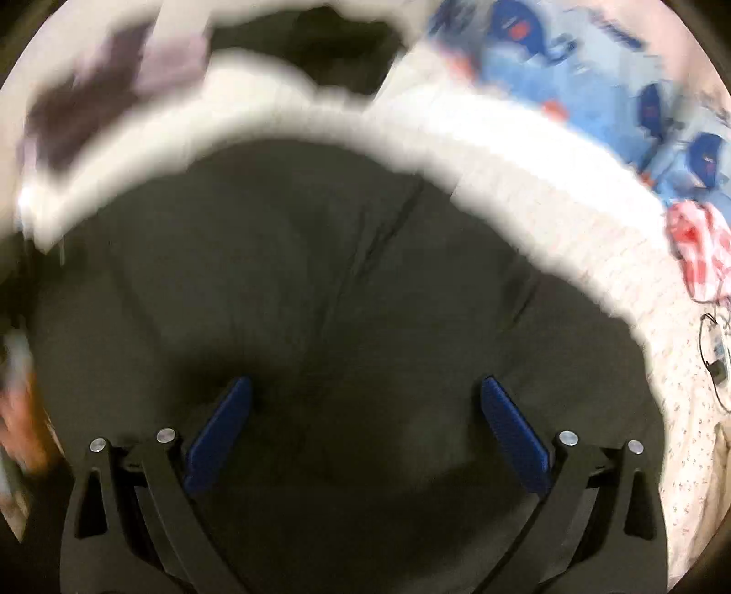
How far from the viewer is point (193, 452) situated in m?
0.06

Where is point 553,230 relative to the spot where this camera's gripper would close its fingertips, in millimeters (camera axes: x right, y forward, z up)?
(321, 259, 149)

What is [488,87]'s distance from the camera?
67.7 centimetres

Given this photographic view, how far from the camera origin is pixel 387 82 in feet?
1.91

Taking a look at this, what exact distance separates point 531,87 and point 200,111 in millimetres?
942

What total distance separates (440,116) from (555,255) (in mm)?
455

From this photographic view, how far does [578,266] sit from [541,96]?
707mm

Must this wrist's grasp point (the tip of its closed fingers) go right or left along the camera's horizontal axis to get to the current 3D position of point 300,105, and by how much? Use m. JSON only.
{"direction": "left", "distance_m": 0.136}

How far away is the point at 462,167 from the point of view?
0.47 metres

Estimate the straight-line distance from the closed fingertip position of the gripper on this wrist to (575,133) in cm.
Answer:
101.7

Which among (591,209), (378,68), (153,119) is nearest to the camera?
(153,119)

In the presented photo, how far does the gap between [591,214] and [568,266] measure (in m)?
0.24

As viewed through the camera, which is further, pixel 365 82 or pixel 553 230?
pixel 365 82

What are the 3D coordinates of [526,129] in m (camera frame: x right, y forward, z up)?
(0.442, 0.571, 0.459)

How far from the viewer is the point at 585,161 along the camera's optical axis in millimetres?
506

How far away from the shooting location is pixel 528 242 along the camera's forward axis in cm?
36.7

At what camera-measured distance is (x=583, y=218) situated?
0.42 m

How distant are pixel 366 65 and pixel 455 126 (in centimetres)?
27.6

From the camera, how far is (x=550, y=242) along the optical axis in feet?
1.22

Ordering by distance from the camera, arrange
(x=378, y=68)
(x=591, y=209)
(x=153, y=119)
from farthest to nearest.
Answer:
(x=378, y=68) > (x=591, y=209) > (x=153, y=119)

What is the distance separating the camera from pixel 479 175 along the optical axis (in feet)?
1.52

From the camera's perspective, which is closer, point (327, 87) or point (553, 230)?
point (553, 230)

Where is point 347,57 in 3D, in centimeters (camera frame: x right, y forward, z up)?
(-4.0, 49.9, 58.3)

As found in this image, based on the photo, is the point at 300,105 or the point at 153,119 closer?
the point at 153,119

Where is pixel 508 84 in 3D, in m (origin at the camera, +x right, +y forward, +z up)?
(0.475, 0.635, 0.700)
